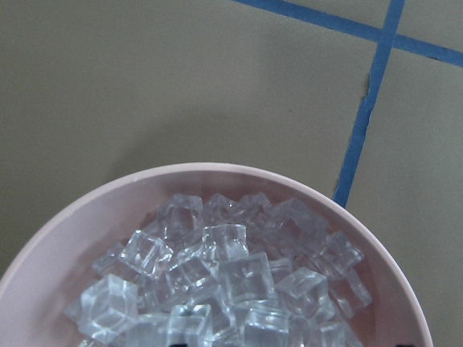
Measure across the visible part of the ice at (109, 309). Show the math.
True size ~ 2.7 cm
Opposite edges: (82, 309), (137, 309)
Size in pixels = 137 - 82 = 55 px
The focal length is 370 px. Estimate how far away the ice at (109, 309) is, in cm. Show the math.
Depth = focal length * true size / size in pixels = 370 * 2.7 / 55 = 18.2 cm
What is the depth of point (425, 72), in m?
0.26
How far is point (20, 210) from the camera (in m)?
0.26
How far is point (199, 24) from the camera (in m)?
0.27
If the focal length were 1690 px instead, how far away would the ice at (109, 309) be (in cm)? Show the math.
Depth = focal length * true size / size in pixels = 1690 * 2.7 / 55 = 83.0 cm
